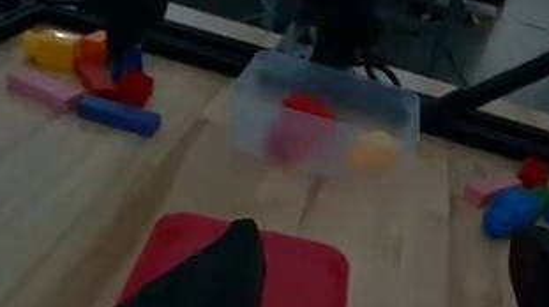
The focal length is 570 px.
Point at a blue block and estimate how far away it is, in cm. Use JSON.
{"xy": [136, 120], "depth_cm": 55.4}
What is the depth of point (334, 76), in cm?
65.5
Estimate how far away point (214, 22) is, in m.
0.846
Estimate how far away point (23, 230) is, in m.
0.417
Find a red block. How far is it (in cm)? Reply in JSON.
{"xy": [537, 168], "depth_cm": 65.9}
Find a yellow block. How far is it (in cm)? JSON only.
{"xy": [46, 43], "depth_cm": 61.4}
